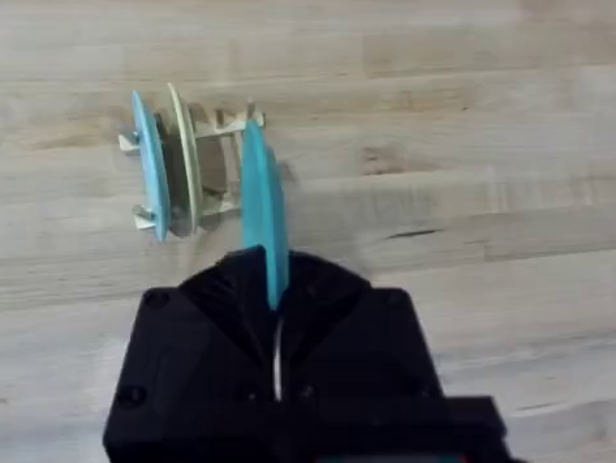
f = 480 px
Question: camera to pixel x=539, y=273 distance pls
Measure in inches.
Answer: Approx. 18.6 in.

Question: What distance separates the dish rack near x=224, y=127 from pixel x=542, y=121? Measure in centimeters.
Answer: Approx. 30.7 cm.

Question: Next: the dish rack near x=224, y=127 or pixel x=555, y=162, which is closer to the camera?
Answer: The dish rack near x=224, y=127.

